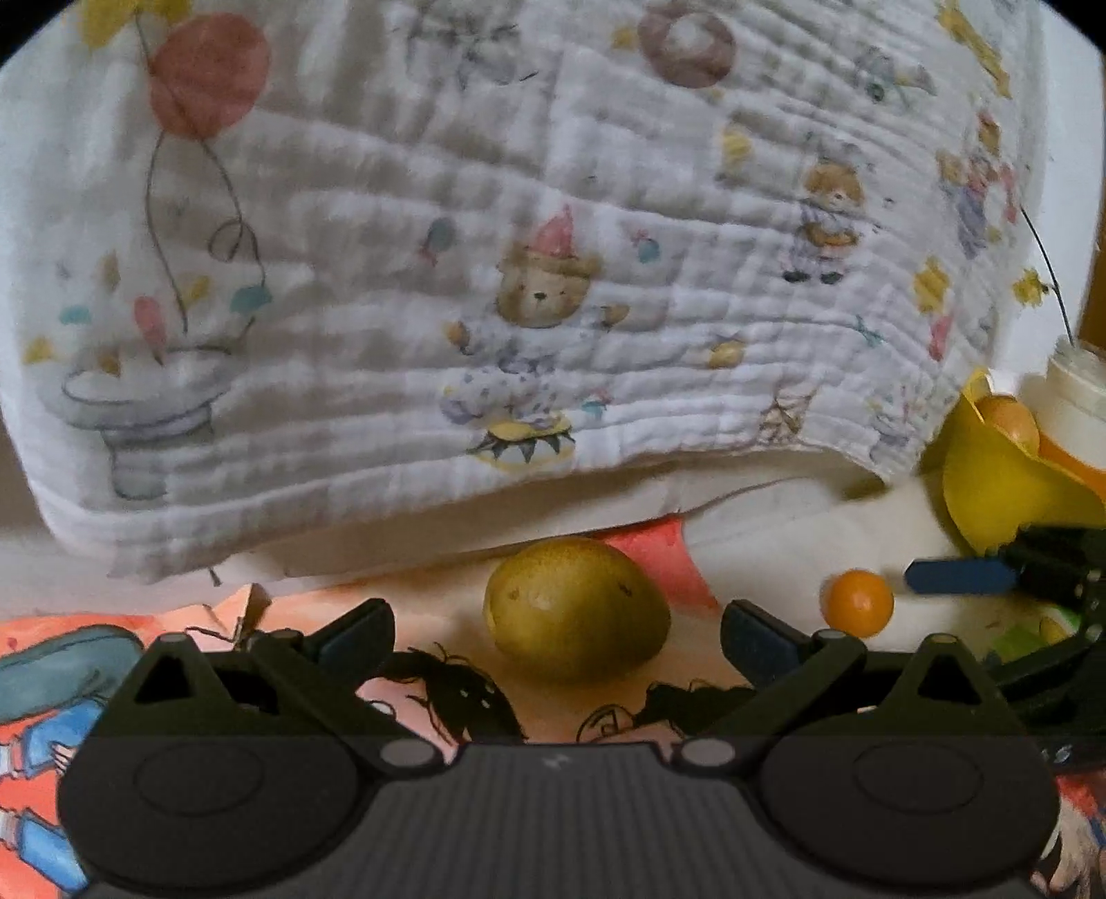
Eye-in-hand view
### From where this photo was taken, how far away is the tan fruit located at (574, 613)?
Its depth is about 16.7 cm.

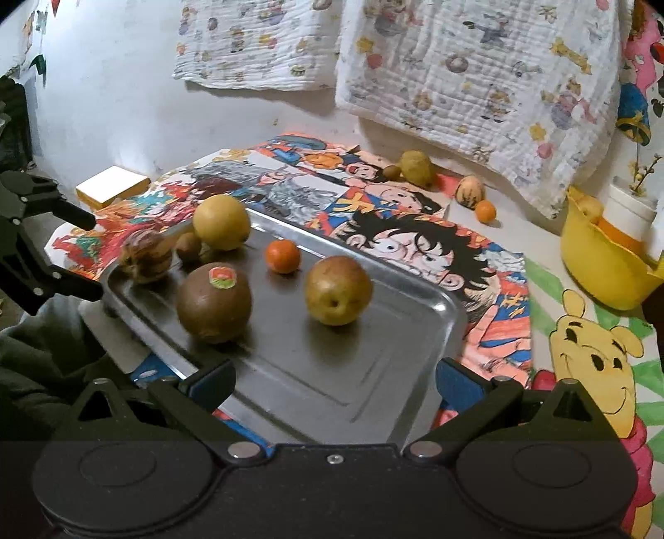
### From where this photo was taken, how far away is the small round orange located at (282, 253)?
Its depth is about 27.7 cm.

